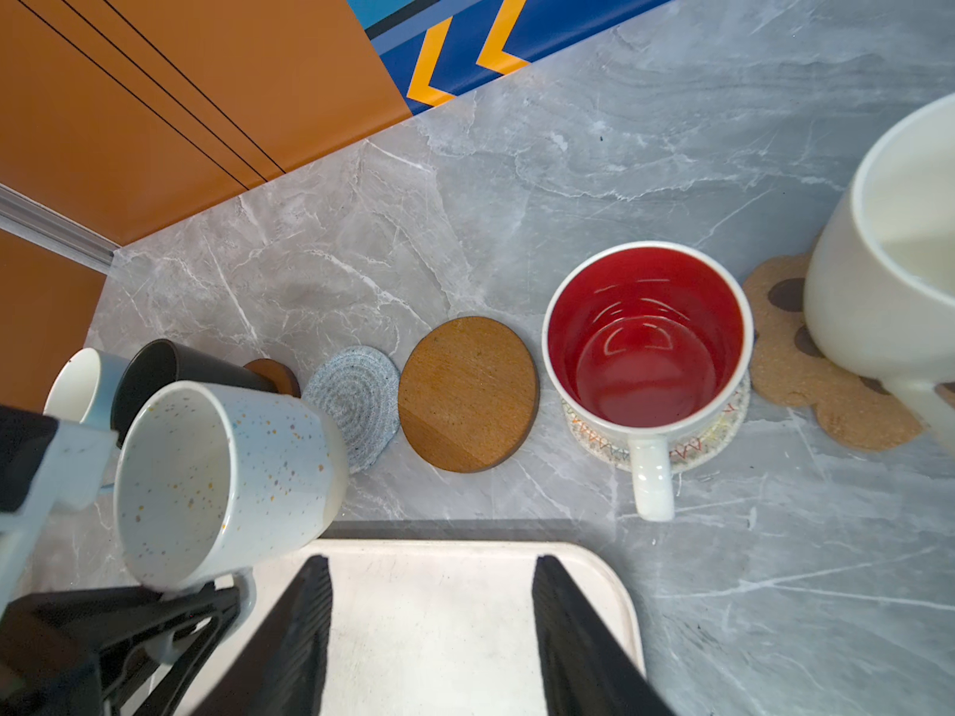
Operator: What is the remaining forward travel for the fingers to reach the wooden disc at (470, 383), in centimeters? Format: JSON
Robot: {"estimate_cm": 18.8}
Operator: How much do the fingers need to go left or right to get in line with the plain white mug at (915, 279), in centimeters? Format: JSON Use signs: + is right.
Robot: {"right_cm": 15.1}
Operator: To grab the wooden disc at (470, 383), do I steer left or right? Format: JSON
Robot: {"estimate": "right"}
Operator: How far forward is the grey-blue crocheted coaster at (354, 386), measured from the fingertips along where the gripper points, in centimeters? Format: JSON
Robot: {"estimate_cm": 23.4}
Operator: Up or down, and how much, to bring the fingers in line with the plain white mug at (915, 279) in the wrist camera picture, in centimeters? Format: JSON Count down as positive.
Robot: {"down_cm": -4.9}
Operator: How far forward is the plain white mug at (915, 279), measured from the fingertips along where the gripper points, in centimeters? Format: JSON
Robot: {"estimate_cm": 5.8}
